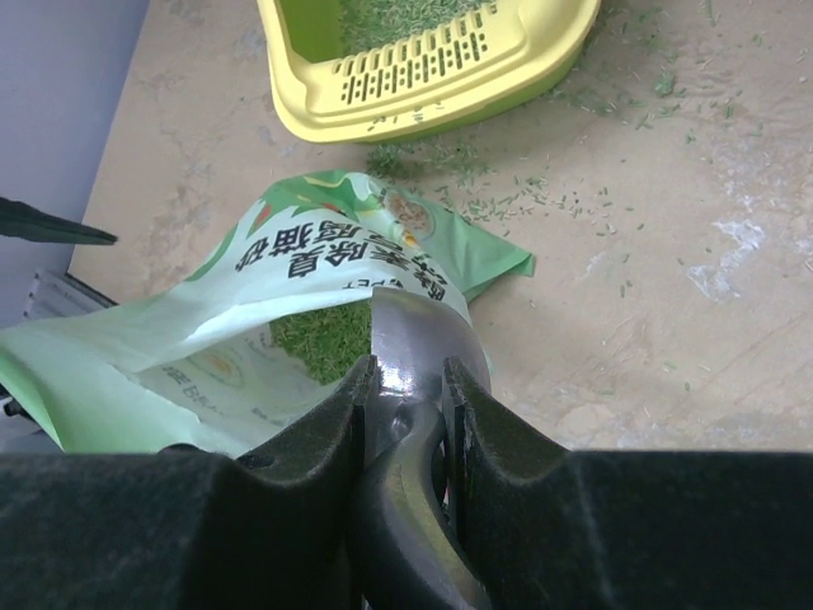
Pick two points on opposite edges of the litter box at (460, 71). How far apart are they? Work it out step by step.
True span ≈ 24.0 cm
Opposite edges: (271, 71), (567, 71)
Span in pixels = 567 - 271 = 296 px
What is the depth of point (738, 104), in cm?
35.4
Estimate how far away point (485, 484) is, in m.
0.07
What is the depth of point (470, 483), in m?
0.08
